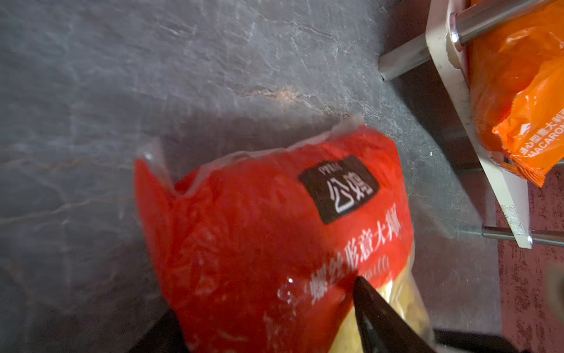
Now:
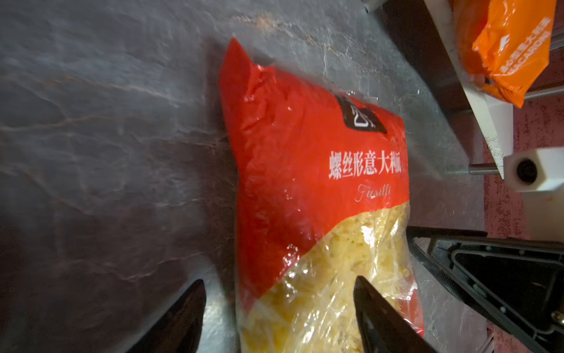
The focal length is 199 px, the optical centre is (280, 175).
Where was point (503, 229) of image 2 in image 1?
[521, 299]
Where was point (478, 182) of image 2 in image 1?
[492, 245]
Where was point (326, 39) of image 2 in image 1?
[342, 107]
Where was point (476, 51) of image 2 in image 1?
[496, 134]
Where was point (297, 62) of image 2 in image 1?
[313, 131]
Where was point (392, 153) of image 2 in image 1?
moved
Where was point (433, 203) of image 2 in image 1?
[446, 271]
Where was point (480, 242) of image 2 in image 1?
moved
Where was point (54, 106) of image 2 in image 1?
[54, 192]
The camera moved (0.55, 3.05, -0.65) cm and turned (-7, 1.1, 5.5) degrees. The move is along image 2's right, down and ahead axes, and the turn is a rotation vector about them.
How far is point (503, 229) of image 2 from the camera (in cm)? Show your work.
In image 1: (521, 299)
Lens distortion: small, but non-square pixels can throw off triangulation
Depth ≈ 54.7 cm
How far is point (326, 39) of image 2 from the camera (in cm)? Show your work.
In image 1: (342, 107)
Lens distortion: small, but non-square pixels can throw off triangulation
Depth ≈ 17.8 cm
